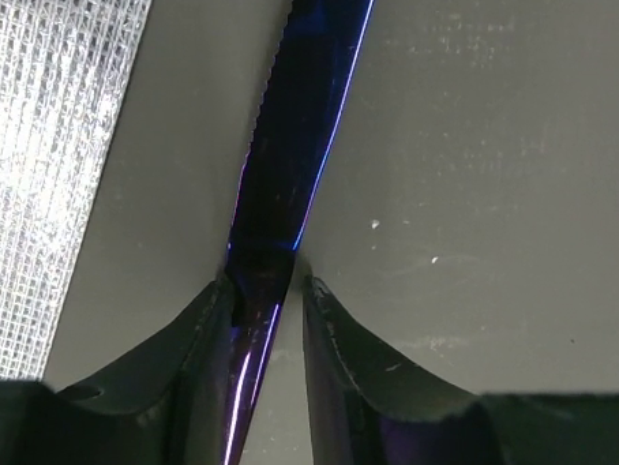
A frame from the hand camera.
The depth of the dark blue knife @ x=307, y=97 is 12.6cm.
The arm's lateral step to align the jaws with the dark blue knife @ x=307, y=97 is 1.0cm right.
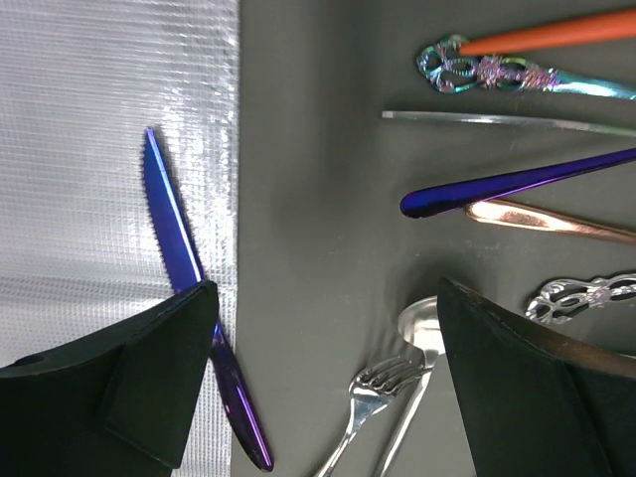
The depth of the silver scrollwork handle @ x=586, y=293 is 18.4cm.
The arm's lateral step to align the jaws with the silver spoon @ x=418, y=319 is 4.4cm right.
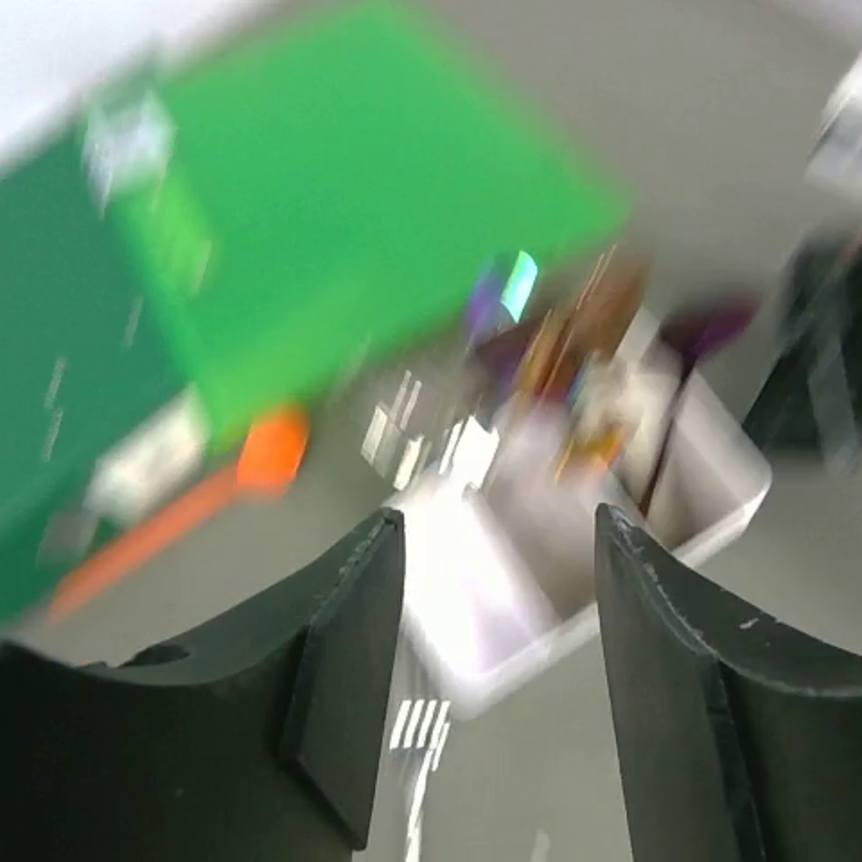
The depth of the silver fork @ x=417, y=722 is 38.1cm.
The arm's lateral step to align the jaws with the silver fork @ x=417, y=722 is 4.2cm left.
